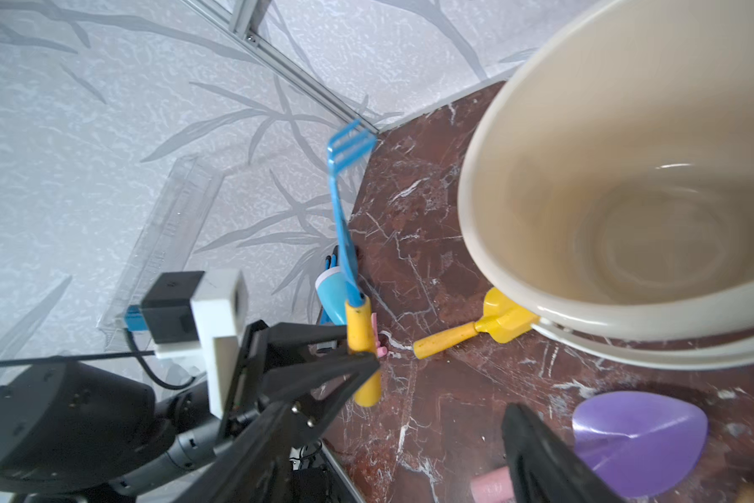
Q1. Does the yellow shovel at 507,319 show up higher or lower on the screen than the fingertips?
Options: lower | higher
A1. higher

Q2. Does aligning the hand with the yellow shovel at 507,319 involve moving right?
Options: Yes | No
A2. Yes

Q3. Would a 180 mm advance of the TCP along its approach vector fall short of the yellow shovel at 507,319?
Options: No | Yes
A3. Yes

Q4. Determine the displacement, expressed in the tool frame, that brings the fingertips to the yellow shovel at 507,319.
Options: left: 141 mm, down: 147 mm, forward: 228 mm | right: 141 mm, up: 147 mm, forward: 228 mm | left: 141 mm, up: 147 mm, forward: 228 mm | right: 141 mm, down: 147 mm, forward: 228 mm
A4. right: 141 mm, down: 147 mm, forward: 228 mm

